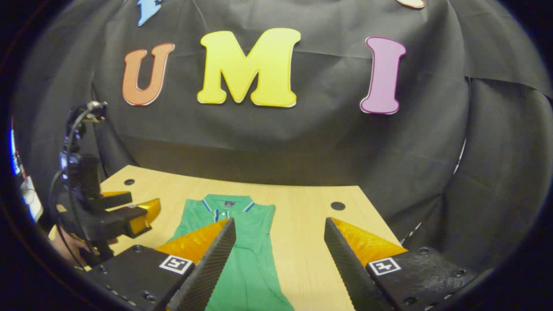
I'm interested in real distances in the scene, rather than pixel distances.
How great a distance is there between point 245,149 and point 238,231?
0.320 metres

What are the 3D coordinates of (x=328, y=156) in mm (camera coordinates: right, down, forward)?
(192, 7, 656)

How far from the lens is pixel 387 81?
0.504m

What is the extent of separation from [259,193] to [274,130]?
270mm

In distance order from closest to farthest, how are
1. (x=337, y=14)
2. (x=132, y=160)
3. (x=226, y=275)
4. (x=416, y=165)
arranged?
(x=226, y=275) → (x=337, y=14) → (x=416, y=165) → (x=132, y=160)

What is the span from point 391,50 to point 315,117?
0.417m

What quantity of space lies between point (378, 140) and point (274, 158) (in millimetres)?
401

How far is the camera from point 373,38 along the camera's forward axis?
0.448 meters

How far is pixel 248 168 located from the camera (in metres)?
0.691

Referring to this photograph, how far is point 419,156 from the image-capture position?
577 millimetres

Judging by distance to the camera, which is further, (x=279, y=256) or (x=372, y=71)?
(x=372, y=71)

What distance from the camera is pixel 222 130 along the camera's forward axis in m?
0.620

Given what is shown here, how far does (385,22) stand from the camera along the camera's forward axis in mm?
421

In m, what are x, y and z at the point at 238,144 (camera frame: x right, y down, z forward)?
(-0.134, -0.045, 0.635)

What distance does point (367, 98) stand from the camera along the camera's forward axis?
0.538m

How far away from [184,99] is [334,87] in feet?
1.765

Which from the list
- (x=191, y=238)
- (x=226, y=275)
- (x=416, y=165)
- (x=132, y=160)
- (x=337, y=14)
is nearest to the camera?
(x=191, y=238)

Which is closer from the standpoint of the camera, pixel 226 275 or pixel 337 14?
pixel 226 275

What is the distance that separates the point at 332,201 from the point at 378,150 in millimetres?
286

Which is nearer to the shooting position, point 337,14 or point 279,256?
point 279,256

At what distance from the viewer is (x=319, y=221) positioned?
20.87 inches

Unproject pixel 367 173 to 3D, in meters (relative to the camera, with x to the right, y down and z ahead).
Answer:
(0.381, 0.094, 0.699)

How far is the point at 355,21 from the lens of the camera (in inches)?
17.61
